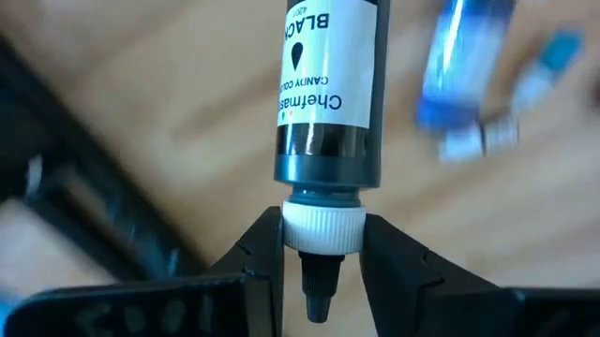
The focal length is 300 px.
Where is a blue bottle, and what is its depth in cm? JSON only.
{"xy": [473, 20], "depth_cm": 15.3}
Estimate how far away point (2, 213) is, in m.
0.24
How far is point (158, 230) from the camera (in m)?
0.23
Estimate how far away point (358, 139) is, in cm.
8.8
